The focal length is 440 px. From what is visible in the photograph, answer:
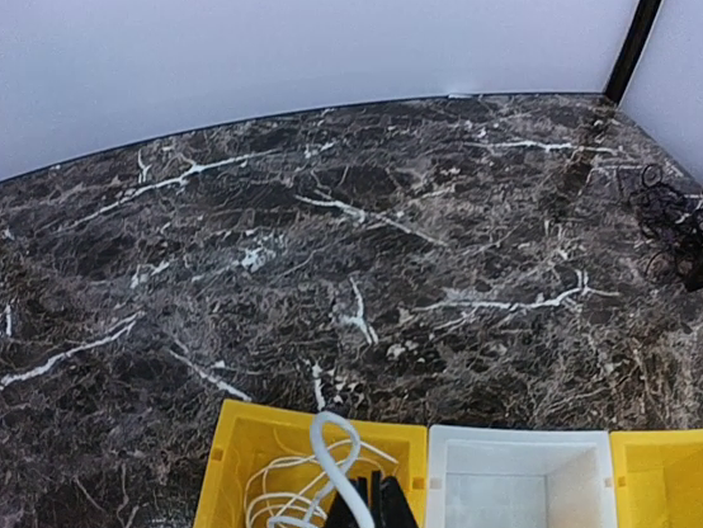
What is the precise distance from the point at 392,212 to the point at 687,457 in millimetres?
366

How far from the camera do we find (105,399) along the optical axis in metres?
0.31

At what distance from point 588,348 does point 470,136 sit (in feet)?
1.08

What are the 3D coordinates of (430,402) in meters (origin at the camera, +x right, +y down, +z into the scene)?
(0.062, 0.108, 0.325)

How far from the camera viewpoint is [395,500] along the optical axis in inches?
3.10

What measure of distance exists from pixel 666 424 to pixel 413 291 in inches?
10.88

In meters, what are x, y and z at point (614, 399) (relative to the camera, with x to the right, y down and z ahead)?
(0.234, 0.120, 0.326)

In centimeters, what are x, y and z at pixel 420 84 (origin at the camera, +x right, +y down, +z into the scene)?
(10.7, -28.1, 63.7)

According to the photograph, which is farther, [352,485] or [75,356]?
[75,356]

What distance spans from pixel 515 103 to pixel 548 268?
0.35m

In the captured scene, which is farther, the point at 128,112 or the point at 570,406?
the point at 128,112

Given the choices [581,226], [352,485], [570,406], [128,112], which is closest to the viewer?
[352,485]

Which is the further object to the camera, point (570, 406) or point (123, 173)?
point (123, 173)

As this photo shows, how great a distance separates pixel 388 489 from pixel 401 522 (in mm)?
12

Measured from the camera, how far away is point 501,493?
0.904 ft

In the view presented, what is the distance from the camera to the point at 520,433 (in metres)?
0.23

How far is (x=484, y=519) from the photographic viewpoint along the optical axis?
0.26 metres

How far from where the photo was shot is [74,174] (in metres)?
0.48

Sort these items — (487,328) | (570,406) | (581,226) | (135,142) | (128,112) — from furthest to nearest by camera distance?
1. (135,142)
2. (128,112)
3. (581,226)
4. (487,328)
5. (570,406)

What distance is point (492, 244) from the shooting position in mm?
436

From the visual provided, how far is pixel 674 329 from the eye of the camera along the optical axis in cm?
37.4

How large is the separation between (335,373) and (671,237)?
18.40 inches

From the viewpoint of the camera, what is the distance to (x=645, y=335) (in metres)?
0.37
